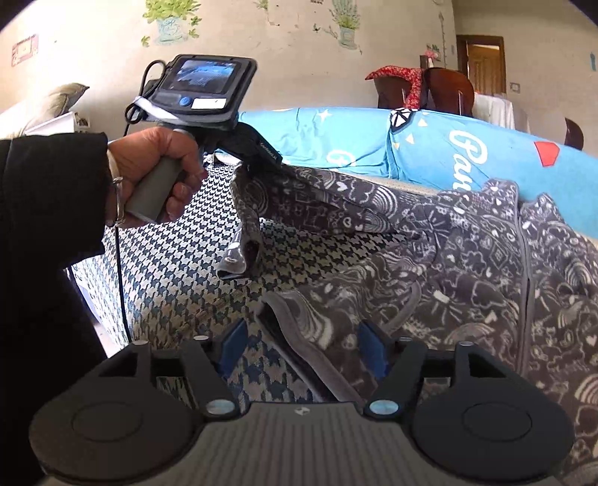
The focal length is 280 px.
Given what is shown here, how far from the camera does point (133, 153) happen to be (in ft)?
0.593

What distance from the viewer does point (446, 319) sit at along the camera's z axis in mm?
214

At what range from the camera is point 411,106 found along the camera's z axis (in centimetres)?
140.2

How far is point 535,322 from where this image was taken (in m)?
0.188

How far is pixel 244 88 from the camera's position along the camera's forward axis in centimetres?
22.4

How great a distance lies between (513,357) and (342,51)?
209.3 centimetres

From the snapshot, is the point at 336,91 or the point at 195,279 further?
the point at 336,91

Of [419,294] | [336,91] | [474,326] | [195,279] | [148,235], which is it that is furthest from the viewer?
[336,91]

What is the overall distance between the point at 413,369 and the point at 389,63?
8.209 feet

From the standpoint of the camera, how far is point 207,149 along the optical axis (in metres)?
0.283

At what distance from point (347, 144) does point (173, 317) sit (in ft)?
1.779

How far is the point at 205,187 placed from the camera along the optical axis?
2.149 feet

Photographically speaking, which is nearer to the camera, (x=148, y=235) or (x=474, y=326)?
(x=474, y=326)

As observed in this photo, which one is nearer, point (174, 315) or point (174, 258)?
point (174, 315)

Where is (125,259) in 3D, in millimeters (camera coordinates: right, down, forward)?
(-277, 0, 377)

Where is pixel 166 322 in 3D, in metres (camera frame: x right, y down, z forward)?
(-0.138, 0.065, 0.257)

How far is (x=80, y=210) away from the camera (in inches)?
6.05

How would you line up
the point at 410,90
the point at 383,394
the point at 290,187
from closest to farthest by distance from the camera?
the point at 383,394
the point at 290,187
the point at 410,90

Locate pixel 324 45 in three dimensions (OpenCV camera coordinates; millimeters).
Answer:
(155, -1443, 1465)

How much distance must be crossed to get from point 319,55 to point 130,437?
201.2 centimetres

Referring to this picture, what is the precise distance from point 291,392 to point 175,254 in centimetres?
27.6

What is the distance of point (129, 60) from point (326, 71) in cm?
124.6

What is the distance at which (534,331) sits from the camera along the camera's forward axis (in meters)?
0.181
